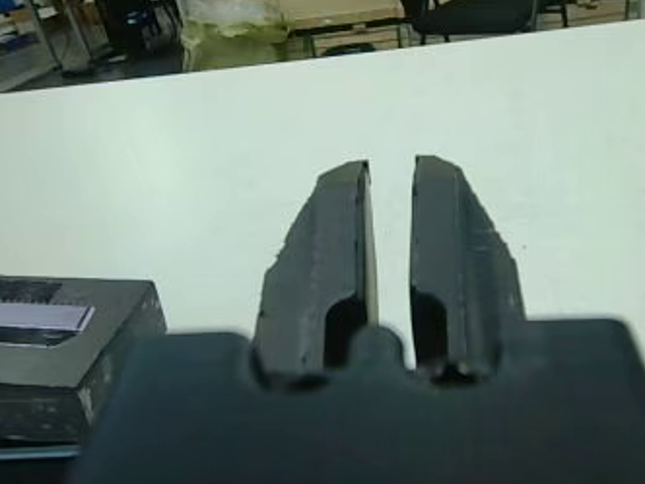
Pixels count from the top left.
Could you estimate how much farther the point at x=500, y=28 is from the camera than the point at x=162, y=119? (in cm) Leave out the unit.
145
